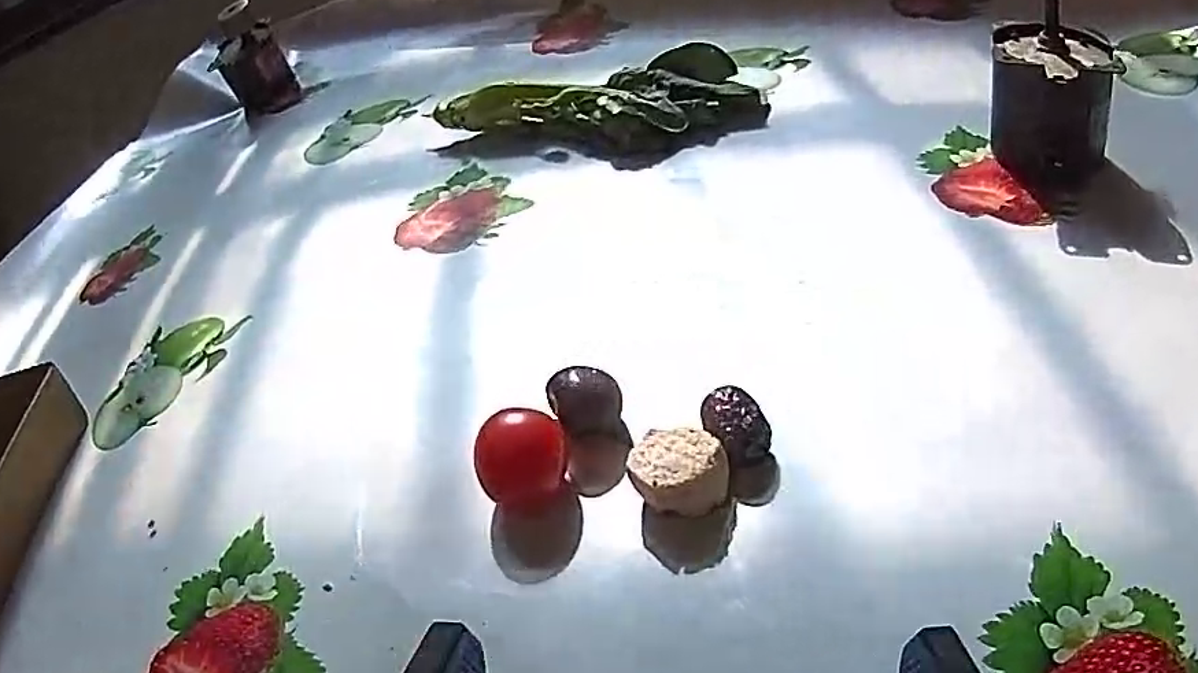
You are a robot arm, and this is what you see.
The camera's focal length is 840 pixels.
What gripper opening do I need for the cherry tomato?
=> Just about 28 mm.
